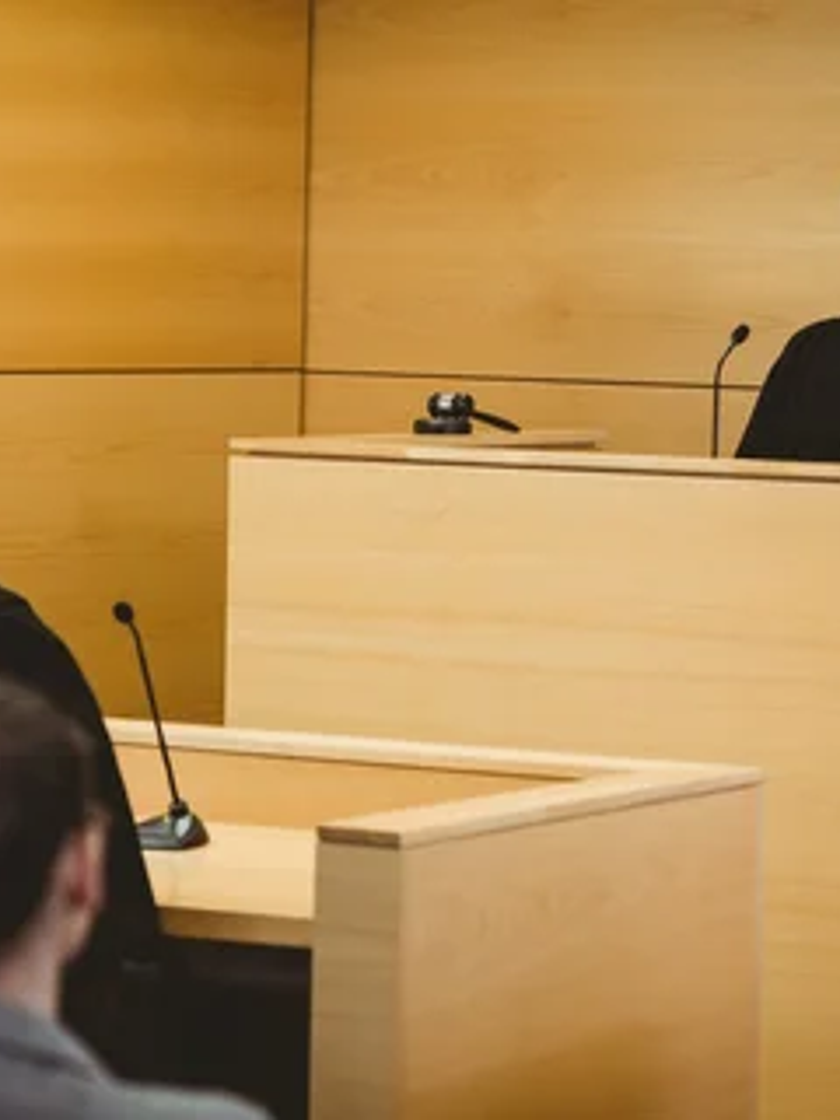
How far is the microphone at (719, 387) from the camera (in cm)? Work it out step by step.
Opposite edges: (744, 322), (709, 455)
True size across the line of sight ≈ 30.4 cm
Size in the image = √((744 - 709)² + (455 - 322)²) = 138 px
Focal length ≈ 3560 px
Depth = focal length · true size / size in the image = 3560 · 30.4 / 138 = 784.2 cm
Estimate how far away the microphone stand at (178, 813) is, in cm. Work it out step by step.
Opposite edges: (112, 606), (193, 850)
True size across the line of sight ≈ 31.4 cm
Size in the image = √((193 - 112)² + (850 - 606)²) = 257 px
Depth = focal length · true size / size in the image = 3560 · 31.4 / 257 = 435.0 cm
